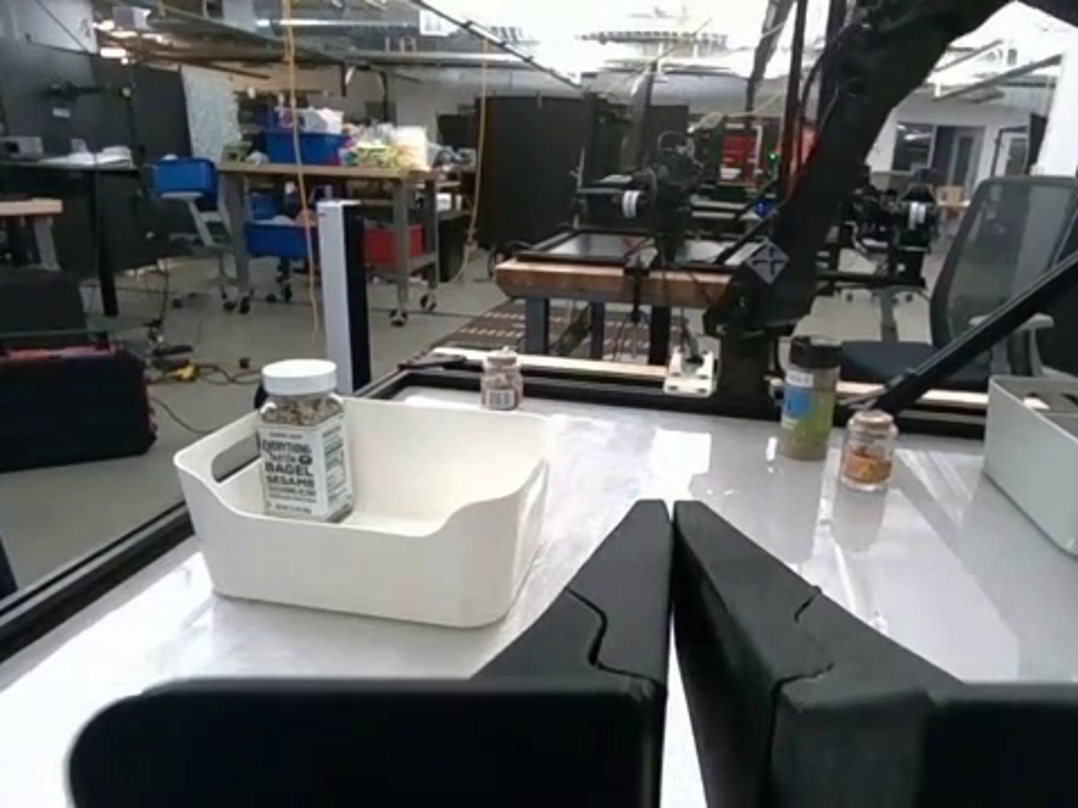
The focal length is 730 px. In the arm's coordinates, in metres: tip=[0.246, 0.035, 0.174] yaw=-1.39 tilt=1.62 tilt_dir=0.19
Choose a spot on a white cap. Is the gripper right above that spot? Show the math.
White cap: at (297, 378)
Where the gripper would land: below the picture
Gap right in the picture ≈ -0.175 m
Gap up in the picture ≈ 0.268 m
Picture right, in the arm's axes = (cos(yaw), sin(yaw)) = (cos(-1.39), sin(-1.39)) = (0.180, -0.984)
Picture up, in the arm's axes = (-sin(yaw), cos(yaw)) = (0.984, 0.180)
Move = gap right × picture right + gap up × picture up = -0.175 × (0.180, -0.984) + 0.268 × (0.984, 0.180) = (0.232, 0.220) m
Target = tip + move = (0.246, 0.035) + (0.232, 0.220) = (0.478, 0.255) m
Length of the move = √(0.232² + 0.220²) = 0.320 m
Lined up (within 0.02 m)? 0.320 ≥ 0.02, so no
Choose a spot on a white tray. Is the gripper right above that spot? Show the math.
White tray: at (421, 559)
Where the gripper would land: below the picture
Gap right in the picture ≈ -0.104 m
Gap up in the picture ≈ 0.228 m
Picture right, in the arm's axes = (cos(yaw), sin(yaw)) = (cos(-1.39), sin(-1.39)) = (0.180, -0.984)
Picture up, in the arm's axes = (-sin(yaw), cos(yaw)) = (0.984, 0.180)
Move = gap right × picture right + gap up × picture up = -0.104 × (0.180, -0.984) + 0.228 × (0.984, 0.180) = (0.206, 0.143) m
Target = tip + move = (0.246, 0.035) + (0.206, 0.143) = (0.452, 0.178) m
Length of the move = √(0.206² + 0.143²) = 0.251 m
Lined up (within 0.02 m)? 0.251 ≥ 0.02, so no
